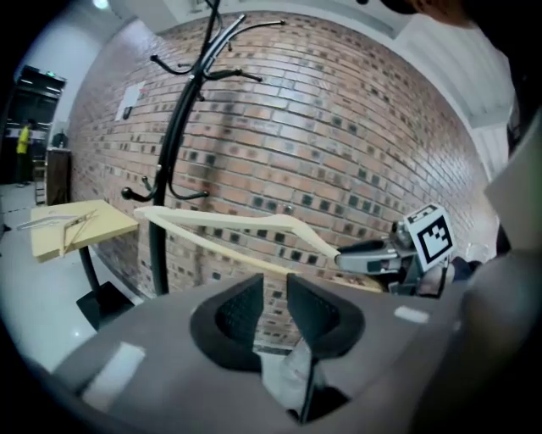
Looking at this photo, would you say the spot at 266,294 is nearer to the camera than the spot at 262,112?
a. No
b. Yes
a. No
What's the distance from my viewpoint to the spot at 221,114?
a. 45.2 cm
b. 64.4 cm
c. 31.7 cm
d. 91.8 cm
a. 45.2 cm
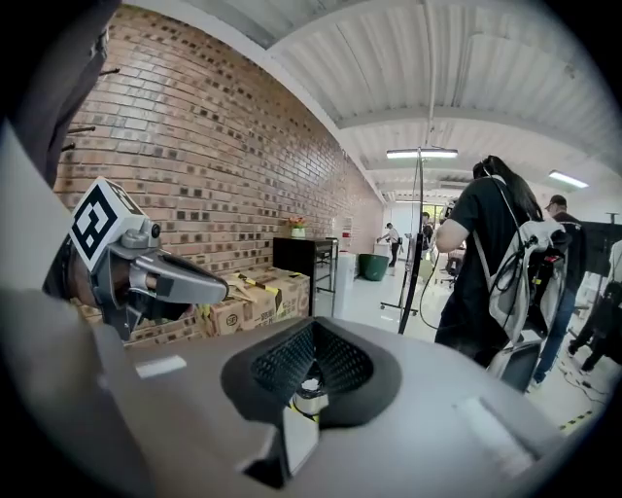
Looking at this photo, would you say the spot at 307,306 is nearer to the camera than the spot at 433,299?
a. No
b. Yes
b. Yes
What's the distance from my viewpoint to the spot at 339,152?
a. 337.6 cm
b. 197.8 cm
b. 197.8 cm
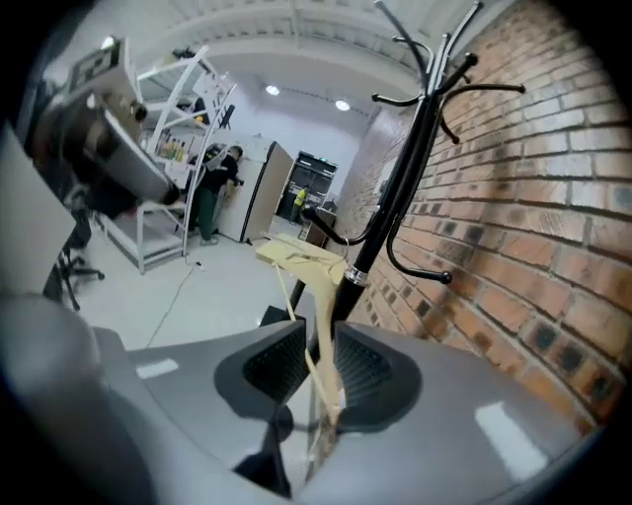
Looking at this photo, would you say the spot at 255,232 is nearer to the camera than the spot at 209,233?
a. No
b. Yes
a. No
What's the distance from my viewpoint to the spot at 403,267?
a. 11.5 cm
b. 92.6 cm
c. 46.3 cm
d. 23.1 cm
d. 23.1 cm
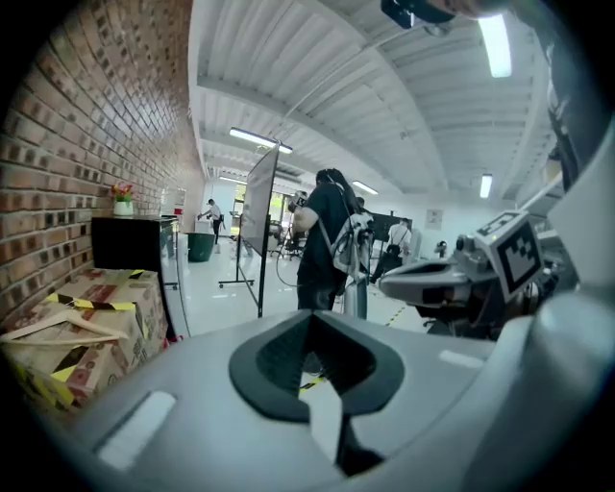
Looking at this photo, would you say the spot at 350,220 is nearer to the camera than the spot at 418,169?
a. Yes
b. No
a. Yes
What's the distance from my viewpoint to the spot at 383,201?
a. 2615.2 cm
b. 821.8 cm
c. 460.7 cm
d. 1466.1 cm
c. 460.7 cm
